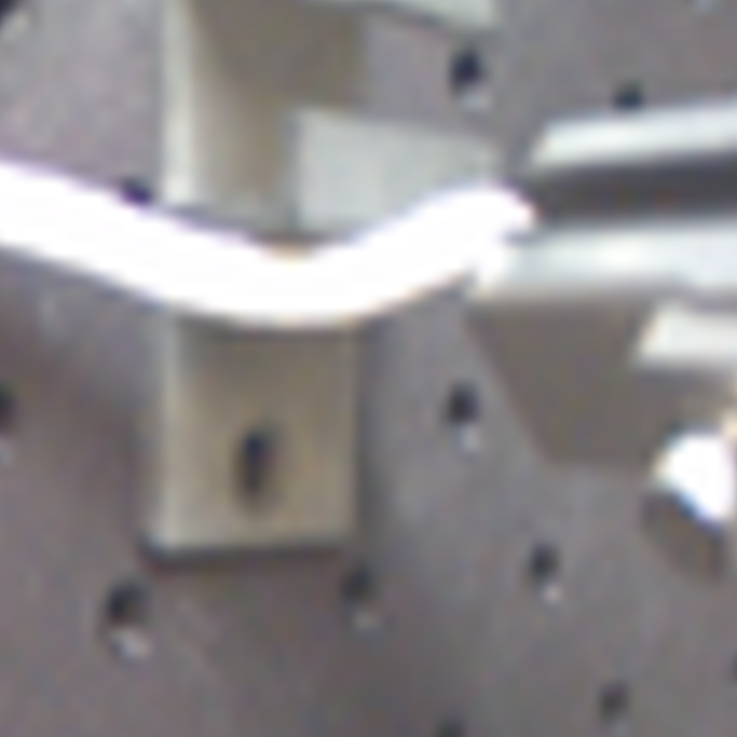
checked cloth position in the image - No checked cloth visible
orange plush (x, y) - No orange plush in view
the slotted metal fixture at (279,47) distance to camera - 0.17 m
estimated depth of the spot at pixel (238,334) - 0.17 m
